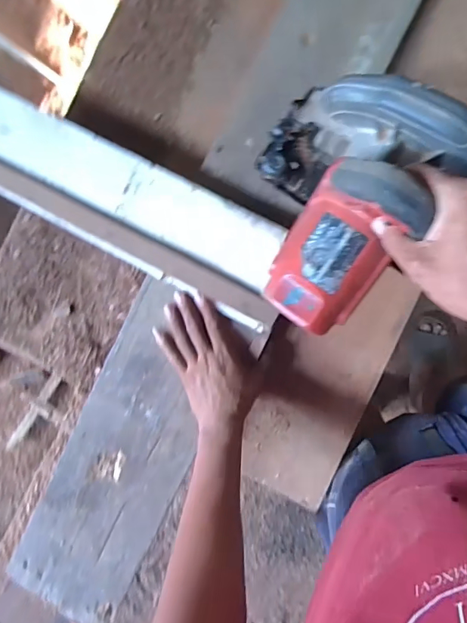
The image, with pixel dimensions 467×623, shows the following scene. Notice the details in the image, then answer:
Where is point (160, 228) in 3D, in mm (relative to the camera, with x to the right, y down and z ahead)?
(-104, -123, 646)

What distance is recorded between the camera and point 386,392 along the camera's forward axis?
4.241 ft

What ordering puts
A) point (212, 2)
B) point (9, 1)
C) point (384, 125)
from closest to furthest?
point (384, 125) → point (212, 2) → point (9, 1)

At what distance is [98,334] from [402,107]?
0.571 metres

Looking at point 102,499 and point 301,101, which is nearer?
point 301,101

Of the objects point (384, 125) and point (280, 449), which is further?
point (280, 449)

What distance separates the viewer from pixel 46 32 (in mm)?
1029

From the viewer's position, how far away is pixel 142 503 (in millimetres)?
709

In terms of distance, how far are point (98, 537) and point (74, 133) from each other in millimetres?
598

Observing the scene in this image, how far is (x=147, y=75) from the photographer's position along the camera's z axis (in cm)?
68.7

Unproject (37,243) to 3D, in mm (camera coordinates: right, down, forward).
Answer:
(-314, -114, 741)

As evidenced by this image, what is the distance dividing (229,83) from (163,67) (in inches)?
4.39

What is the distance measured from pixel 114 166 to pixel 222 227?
18.1 cm

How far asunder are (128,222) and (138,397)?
258mm

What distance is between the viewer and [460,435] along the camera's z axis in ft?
1.941

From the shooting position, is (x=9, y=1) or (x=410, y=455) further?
(x=9, y=1)

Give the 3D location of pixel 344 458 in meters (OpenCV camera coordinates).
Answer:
(0.169, 0.217, 0.680)

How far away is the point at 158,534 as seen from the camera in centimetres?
70.9

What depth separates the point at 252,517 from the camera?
4.632 feet

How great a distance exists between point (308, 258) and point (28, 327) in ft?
1.780

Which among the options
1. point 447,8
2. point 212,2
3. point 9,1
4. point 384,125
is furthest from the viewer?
point 9,1

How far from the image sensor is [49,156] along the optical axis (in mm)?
655

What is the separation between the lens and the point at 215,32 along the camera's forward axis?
26.01 inches
